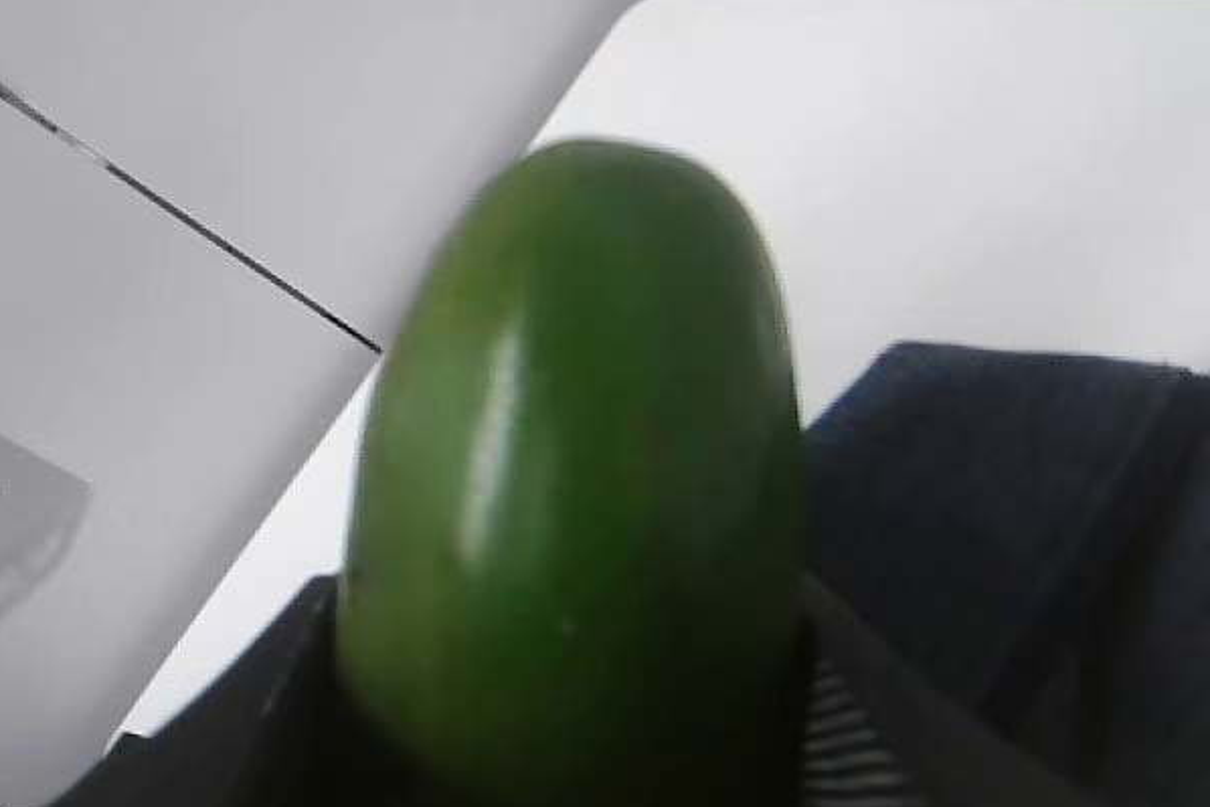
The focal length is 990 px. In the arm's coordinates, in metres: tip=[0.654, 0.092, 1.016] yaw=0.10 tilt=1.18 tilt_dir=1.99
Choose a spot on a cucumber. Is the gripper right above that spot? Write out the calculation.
Cucumber: pixel (575, 486)
Where the gripper would land: (557, 634)
Error right in the image ≈ 0.027 m
Error up in the image ≈ -0.006 m, after correcting for the viewing angle (in raw pixels, the point is above the landing spot)
Image right, in the arm's axes = (cos(yaw), sin(yaw)) = (cos(0.10), sin(0.10)) = (0.995, 0.100)
Image up, in the arm's axes = (-sin(yaw), cos(yaw)) = (-0.100, 0.995)
Move = error right × image right + error up × image up = 0.027 × (0.995, 0.100) + (-0.006) × (-0.100, 0.995) = (0.027, -0.003) m
Goal = tip + move = (0.654, 0.092) + (0.027, -0.003) = (0.681, 0.089) m
Length of the move = √(0.027² + (-0.003)²) = 0.027 m
Lined up (within 0.02 m)? 0.027 ≥ 0.02, so no
